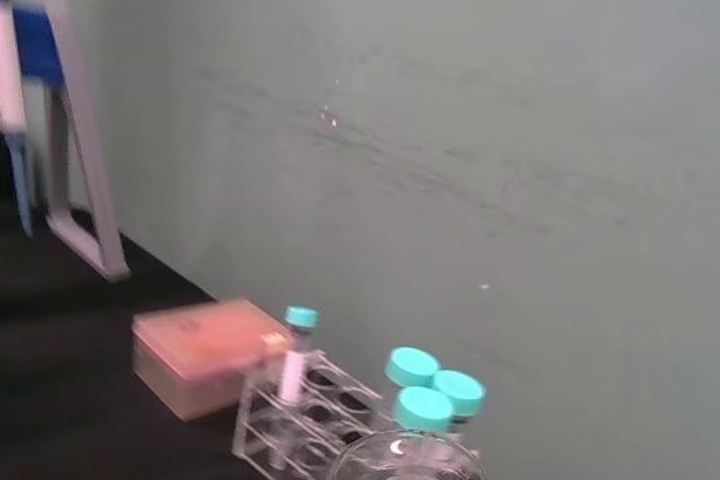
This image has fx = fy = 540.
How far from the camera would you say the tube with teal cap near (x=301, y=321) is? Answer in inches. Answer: Around 15.3 inches.
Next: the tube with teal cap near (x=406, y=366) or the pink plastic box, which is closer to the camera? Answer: The tube with teal cap.
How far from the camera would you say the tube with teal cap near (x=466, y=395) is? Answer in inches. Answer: Around 13.4 inches.
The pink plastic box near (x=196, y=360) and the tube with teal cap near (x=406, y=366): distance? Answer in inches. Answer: Around 7.0 inches.
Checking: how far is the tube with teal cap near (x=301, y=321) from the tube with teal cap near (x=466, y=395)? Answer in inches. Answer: Around 5.1 inches.
